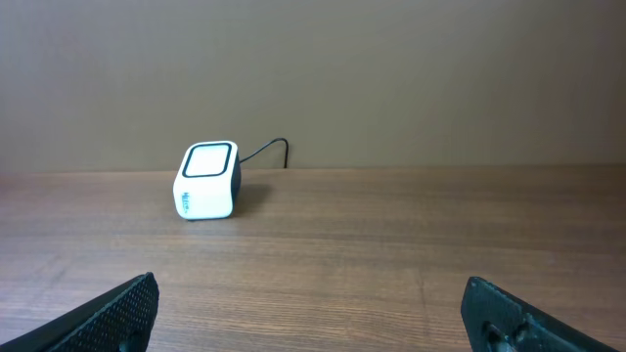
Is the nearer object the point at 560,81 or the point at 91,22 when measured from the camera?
the point at 560,81

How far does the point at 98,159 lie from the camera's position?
2.282ft

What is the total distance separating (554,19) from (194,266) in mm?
631

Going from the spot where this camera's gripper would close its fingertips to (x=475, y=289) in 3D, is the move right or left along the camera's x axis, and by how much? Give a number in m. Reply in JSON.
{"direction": "right", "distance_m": 0.046}

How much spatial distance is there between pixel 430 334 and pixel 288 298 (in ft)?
0.47

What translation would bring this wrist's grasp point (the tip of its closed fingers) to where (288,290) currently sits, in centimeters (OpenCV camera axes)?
(-2.4, 9.2, 25.1)

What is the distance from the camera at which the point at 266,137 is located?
62.3cm

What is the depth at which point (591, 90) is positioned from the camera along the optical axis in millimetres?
517

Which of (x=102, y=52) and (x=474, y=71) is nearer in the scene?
(x=474, y=71)

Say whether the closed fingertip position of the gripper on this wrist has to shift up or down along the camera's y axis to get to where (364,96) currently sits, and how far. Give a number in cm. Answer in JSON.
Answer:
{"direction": "up", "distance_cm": 17.5}

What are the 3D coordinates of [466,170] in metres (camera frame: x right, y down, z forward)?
(0.286, -0.008, 0.580)

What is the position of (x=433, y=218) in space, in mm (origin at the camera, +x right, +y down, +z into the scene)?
(176, 62, 451)

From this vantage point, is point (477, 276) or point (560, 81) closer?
point (477, 276)

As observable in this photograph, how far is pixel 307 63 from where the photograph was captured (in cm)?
55.1

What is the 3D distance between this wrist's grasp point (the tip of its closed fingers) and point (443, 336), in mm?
248

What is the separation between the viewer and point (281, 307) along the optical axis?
0.33 metres

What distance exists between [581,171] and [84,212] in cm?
86.3

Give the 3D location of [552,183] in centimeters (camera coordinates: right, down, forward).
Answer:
(39.9, 1.4, 51.7)

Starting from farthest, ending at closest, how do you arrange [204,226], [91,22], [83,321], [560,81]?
1. [91,22]
2. [560,81]
3. [204,226]
4. [83,321]

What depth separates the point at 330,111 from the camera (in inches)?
23.04

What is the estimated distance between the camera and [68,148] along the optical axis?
69.1 centimetres

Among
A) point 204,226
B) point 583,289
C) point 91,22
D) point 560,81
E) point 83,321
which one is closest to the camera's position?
point 83,321

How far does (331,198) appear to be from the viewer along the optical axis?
52.5 centimetres

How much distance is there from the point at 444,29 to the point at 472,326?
20.66 inches

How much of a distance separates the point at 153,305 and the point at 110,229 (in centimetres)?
47.6

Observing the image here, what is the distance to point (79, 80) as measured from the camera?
2.025ft

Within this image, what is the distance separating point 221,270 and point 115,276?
5.19 inches
